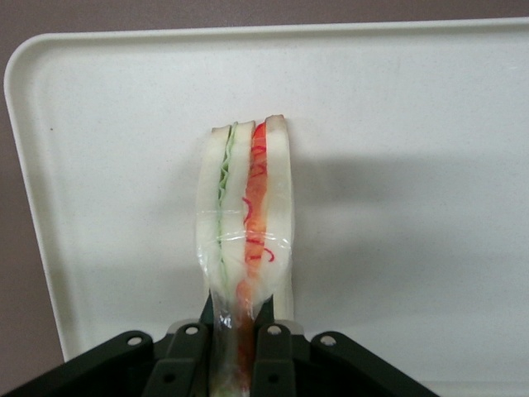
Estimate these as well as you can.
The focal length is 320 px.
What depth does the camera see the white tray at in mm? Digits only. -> 200
